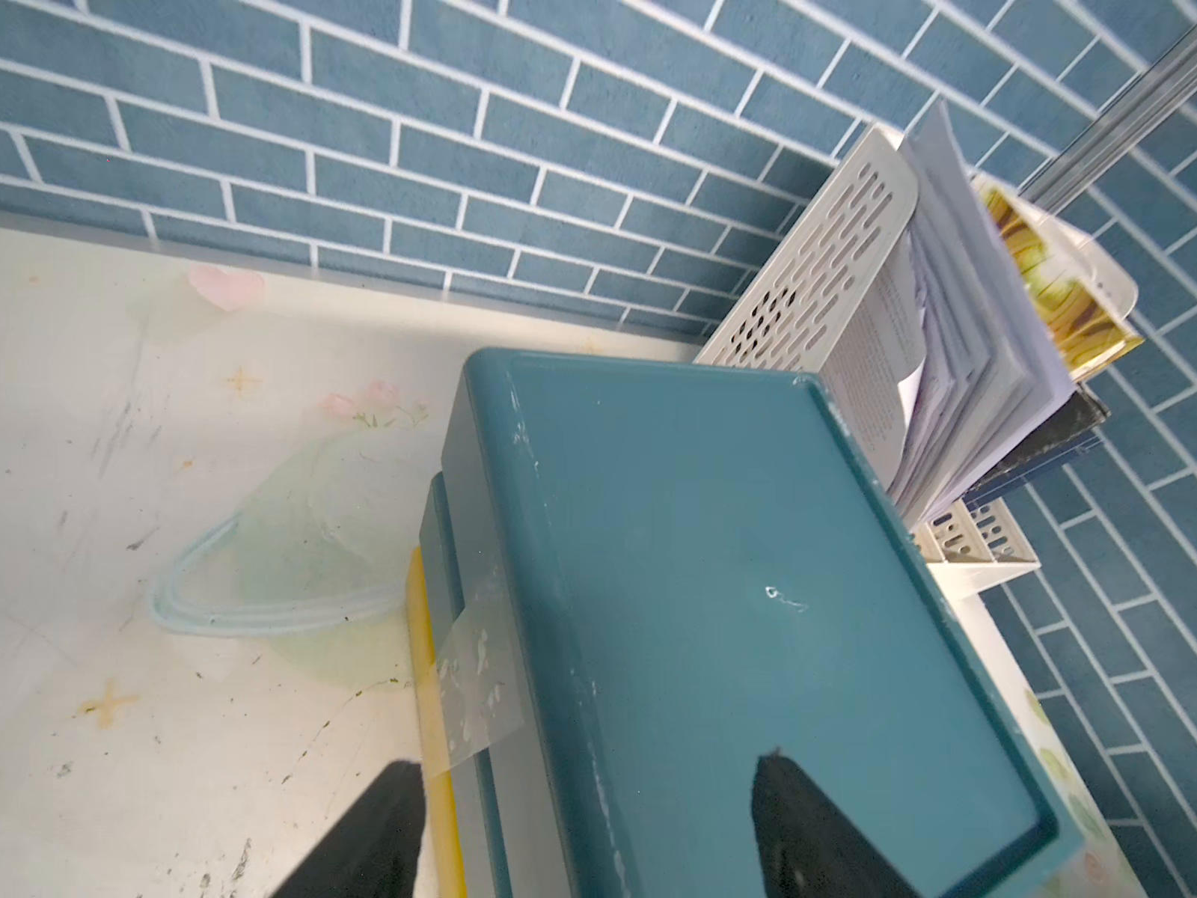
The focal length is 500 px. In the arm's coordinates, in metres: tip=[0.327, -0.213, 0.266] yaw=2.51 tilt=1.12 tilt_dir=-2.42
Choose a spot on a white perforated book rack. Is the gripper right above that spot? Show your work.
White perforated book rack: pixel (780, 328)
Where the gripper would land: (406, 818)
Gap right in the image ≈ 0.239 m
Gap up in the image ≈ 0.346 m
Image right, in the arm's axes = (cos(yaw), sin(yaw)) = (cos(2.51), sin(2.51)) = (-0.807, 0.590)
Image up, in the arm's axes = (-sin(yaw), cos(yaw)) = (-0.590, -0.807)
Move = gap right * image right + gap up * image up = 0.239 * (-0.807, 0.590) + 0.346 * (-0.590, -0.807) = (-0.397, -0.138) m
New position = tip + move = (0.327, -0.213) + (-0.397, -0.138) = (-0.070, -0.351) m
Distance to move = sqrt((-0.397)^2 + (-0.138)^2) = 0.420 m
Lined up (within 0.02 m)? 0.420 >= 0.02, so no
